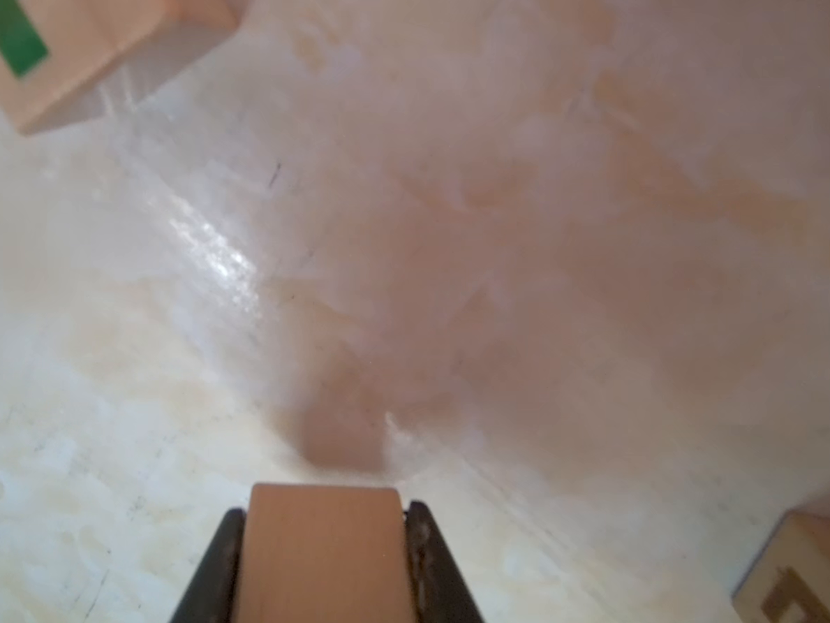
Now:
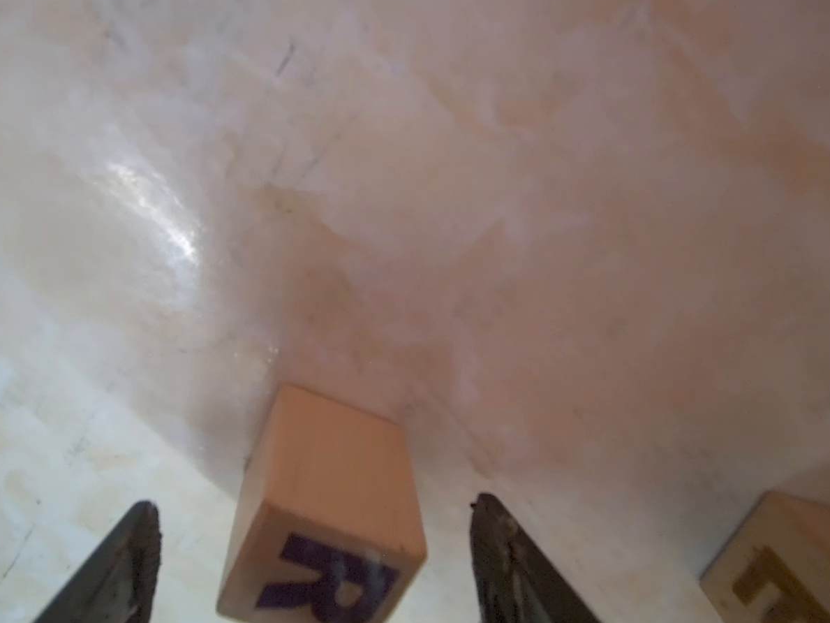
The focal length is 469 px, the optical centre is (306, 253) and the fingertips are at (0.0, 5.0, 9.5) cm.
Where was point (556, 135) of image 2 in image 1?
[522, 211]
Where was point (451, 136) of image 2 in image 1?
[426, 221]
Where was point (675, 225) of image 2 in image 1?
[648, 277]
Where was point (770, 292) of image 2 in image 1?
[754, 329]
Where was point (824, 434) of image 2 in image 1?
out of view
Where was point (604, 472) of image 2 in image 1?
[617, 502]
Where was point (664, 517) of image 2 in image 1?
[686, 542]
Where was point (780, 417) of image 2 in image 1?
[788, 442]
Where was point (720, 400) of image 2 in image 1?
[723, 430]
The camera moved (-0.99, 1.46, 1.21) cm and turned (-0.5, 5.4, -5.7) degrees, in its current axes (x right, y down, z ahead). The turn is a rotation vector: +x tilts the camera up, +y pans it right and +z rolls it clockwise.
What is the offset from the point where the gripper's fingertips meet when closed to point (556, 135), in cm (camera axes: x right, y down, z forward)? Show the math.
In image 1: (522, 211)
Lens distortion: small
Corrected for the turn = (522, 211) rotated by (0.5, -5.4, 5.7) degrees = (474, 227)
Parallax in y = 227 − 135 = 92 px
Pixels from centre = 227 − 253 = -26 px
Depth = (focal length × move down − pixels from centre × move ahead) ÷ parallax = (469 × 1.46 − (-26) × 1.21) ÷ 92 = (684.74 − (-31.46)) ÷ 92 = 716.2 ÷ 92 = 7.8 cm
Right of the camera ≈ 4.2 cm
Down from the camera ≈ -1.8 cm
From the fingertips = (right, down, depth) − fingertips = (4.2, -1.8, 7.8) − (0.0, 5.0, 9.5) = (4.2, -6.8, -1.7) cm
Between the fingers? no
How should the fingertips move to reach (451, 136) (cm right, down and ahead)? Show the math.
In image 1: (426, 221)
Lens distortion: small
Corrected for the turn = (426, 221) rotated by (0.5, -5.4, 5.7) degrees = (383, 227)
Parallax in y = 227 − 136 = 91 px
Pixels from centre = 227 − 253 = -26 px
Depth = (focal length × move down − pixels from centre × move ahead) ÷ parallax = (469 × 1.46 − (-26) × 1.21) ÷ 91 = (684.74 − (-31.46)) ÷ 91 = 716.2 ÷ 91 = 7.9 cm
Right of the camera ≈ 2.4 cm
Down from the camera ≈ -1.8 cm
From the fingertips = (right, down, depth) − fingertips = (2.4, -1.8, 7.9) − (0.0, 5.0, 9.5) = (2.4, -6.8, -1.6) cm
Between the fingers? no
